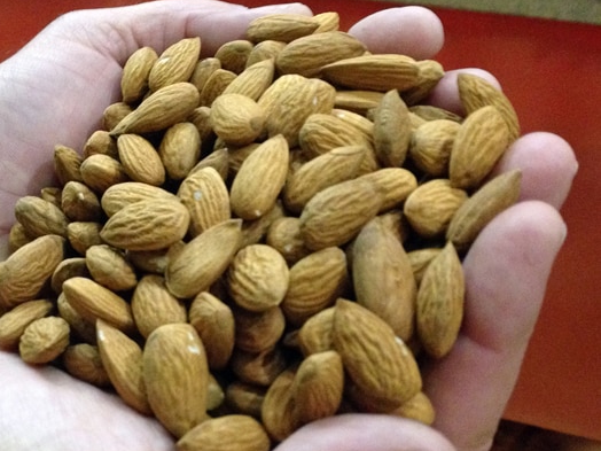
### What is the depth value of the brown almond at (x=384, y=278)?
~25.2 centimeters

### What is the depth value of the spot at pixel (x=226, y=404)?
~25.9 centimeters

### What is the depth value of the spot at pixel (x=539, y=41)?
~35.5 centimeters

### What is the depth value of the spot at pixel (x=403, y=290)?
~25.2 centimeters

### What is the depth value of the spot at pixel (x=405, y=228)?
~27.0 centimeters

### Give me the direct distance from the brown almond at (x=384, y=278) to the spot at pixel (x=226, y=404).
~4.1 centimeters

